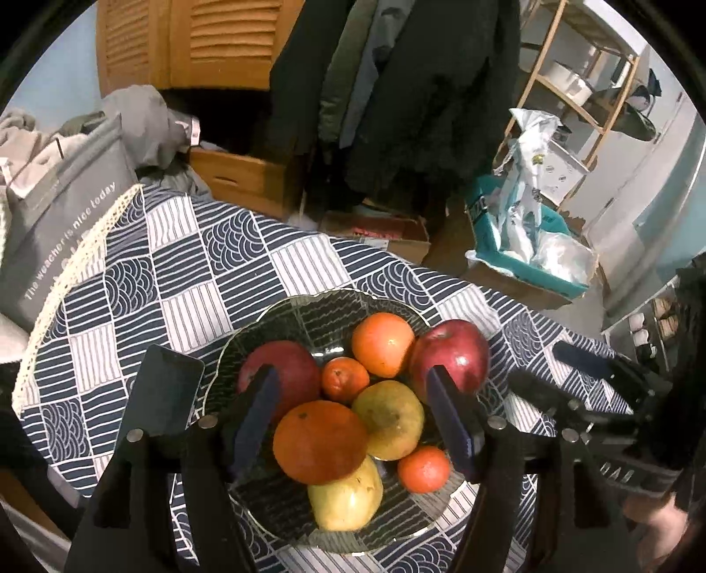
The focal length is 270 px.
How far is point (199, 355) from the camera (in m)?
0.250
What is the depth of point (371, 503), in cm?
16.3
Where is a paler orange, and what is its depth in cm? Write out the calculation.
Location: (383, 345)
Edges: (367, 370), (394, 314)
Apparent size = sqrt((394 - 367)**2 + (370 - 314)**2) = 62 px
True size ~ 5.7 cm
Depth = focal length * true size / apparent size = 270 * 5.7 / 62 = 24.8 cm
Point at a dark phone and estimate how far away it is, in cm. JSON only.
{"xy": [166, 390], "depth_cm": 21.2}
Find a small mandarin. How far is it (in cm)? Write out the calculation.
Location: (344, 379)
Edges: (325, 396), (359, 362)
Apparent size = sqrt((359 - 325)**2 + (396 - 362)**2) = 48 px
True size ~ 4.4 cm
Depth = focal length * true size / apparent size = 270 * 4.4 / 48 = 24.8 cm
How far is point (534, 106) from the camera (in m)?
0.587
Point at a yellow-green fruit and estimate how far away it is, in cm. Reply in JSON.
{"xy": [391, 419], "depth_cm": 18.3}
